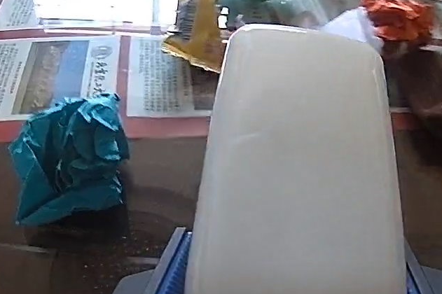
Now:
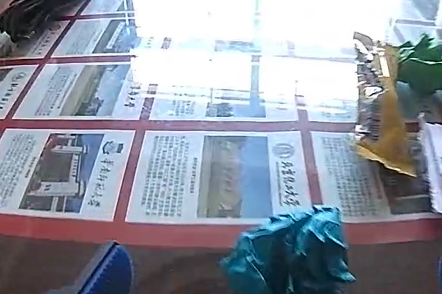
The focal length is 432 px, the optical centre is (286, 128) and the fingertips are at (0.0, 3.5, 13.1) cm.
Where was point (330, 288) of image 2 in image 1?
[99, 170]
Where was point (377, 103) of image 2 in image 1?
[191, 4]
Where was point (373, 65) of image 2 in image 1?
out of view
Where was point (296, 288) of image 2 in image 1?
[64, 167]
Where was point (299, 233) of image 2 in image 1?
[71, 115]
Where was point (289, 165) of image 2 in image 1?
[103, 65]
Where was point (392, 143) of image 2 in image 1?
[204, 43]
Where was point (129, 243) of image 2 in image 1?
out of view
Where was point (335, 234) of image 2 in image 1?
[104, 117]
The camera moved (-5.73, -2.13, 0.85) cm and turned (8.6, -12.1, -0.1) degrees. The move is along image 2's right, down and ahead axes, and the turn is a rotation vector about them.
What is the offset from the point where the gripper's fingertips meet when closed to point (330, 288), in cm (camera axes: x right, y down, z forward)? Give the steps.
Same point in image 1: (99, 170)
Lens distortion: too large to triangulate
Depth by eye ≈ 16.3 cm
Right of the camera ≈ 1.8 cm
Down from the camera ≈ 6.4 cm
From the fingertips = (right, down, depth) − fingertips = (1.8, 6.4, 16.3) − (0.0, 3.5, 13.1) = (1.8, 2.9, 3.2) cm
Between the fingers? no
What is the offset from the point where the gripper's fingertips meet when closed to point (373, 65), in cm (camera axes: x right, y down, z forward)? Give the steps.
Same point in image 1: out of view, so can't triangulate
Depth by eye ≈ 28.2 cm
Right of the camera = (x − centre x) × depth ÷ focal length = (373 − 286) × 28.2 ÷ 432 = 5.7 cm
Down from the camera = (y − centre y) × depth ÷ focal length = (65 − 128) × 28.2 ÷ 432 = -4.1 cm
From the fingertips = (right, down, depth) − fingertips = (5.7, -4.1, 28.2) − (0.0, 3.5, 13.1) = (5.7, -7.6, 15.1) cm
Between the fingers? no
